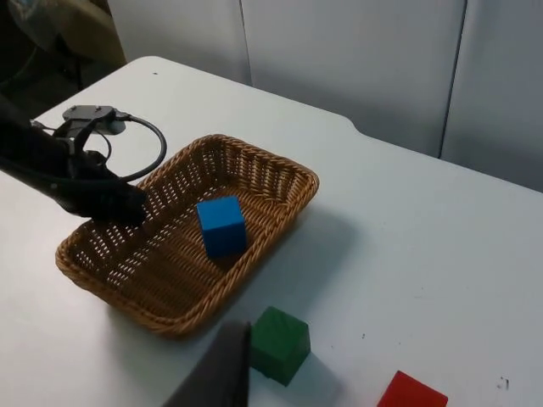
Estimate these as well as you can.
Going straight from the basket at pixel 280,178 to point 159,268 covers one hundred ninety-nine millimetres.
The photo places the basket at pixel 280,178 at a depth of six hundred ninety-nine millimetres.
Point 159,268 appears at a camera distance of six hundred forty-seven millimetres.
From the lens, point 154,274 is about six hundred forty-one millimetres away.
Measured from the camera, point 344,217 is six hundred ninety-seven millimetres away.
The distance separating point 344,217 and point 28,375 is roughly four hundred twenty-one millimetres.
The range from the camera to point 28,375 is five hundred sixty-five millimetres.
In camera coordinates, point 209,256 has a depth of six hundred forty-six millimetres.
